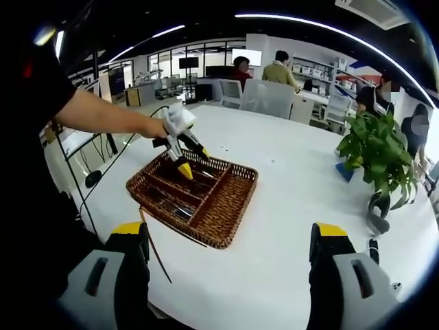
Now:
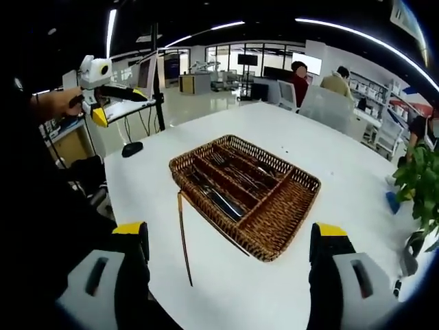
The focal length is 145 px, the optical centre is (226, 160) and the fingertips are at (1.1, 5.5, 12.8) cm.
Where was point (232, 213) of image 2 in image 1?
[184, 215]
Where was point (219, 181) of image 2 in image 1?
[169, 190]
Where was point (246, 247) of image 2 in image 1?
[202, 240]
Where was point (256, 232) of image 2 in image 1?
[207, 226]
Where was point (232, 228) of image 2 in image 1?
[186, 227]
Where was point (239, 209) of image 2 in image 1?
[190, 210]
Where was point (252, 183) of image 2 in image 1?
[198, 186]
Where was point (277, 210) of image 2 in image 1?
[222, 204]
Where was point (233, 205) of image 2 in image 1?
[185, 208]
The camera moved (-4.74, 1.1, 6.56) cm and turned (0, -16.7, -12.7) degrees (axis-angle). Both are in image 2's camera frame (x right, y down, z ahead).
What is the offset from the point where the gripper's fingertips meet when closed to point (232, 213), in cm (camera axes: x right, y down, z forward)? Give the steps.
Match in image 1: (184, 215)
Lens distortion: too large to triangulate
Depth by eye ≈ 31.1 cm
Right of the camera ≈ 1.2 cm
Down from the camera ≈ 12.0 cm
From the fingertips = (right, down, depth) - fingertips = (1.2, 12.0, 31.1) - (1.1, 5.5, 12.8) = (0.1, 6.5, 18.3) cm
Between the fingers? no
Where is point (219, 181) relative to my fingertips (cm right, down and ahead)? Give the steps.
Match in image 1: (169, 190)
Lens distortion: too large to triangulate
Depth by eye ≈ 37.5 cm
Right of the camera ≈ -2.0 cm
Down from the camera ≈ 5.5 cm
From the fingertips = (right, down, depth) - fingertips = (-2.0, 5.5, 37.5) - (1.1, 5.5, 12.8) = (-3.1, 0.0, 24.7) cm
Between the fingers? no
